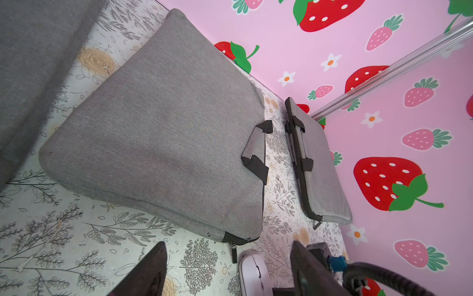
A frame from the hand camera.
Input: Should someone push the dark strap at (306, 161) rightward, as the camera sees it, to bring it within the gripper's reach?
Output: No
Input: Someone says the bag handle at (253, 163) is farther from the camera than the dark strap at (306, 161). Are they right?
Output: No
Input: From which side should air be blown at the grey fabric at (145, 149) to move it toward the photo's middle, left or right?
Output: Left
